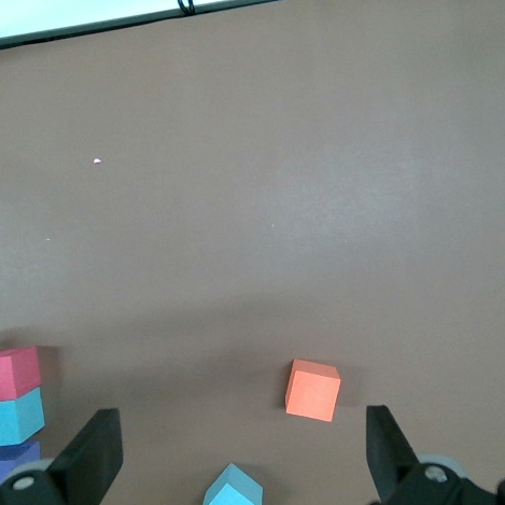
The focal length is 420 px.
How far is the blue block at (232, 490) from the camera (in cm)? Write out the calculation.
Actual size ≈ 7.7 cm
Edges: (208, 490), (262, 490)
Size in pixels = 262 − 208 = 54 px
Depth = focal length × actual size ÷ size in pixels = 420 × 7.7 ÷ 54 = 59.9 cm
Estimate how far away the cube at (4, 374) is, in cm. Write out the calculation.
Actual size ≈ 6.5 cm
Edges: (1, 351), (8, 399)
Size in pixels = √((8 − 1)² + (399 − 351)²) = 49 px
Depth = focal length × actual size ÷ size in pixels = 420 × 6.5 ÷ 49 = 55.7 cm
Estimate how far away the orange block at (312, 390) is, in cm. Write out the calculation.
Actual size ≈ 7.3 cm
Edges: (307, 417), (318, 363)
Size in pixels = √((318 − 307)² + (417 − 363)²) = 55 px
Depth = focal length × actual size ÷ size in pixels = 420 × 7.3 ÷ 55 = 55.7 cm
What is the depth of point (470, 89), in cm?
58.9
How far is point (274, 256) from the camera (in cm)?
60.4
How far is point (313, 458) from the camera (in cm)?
61.2
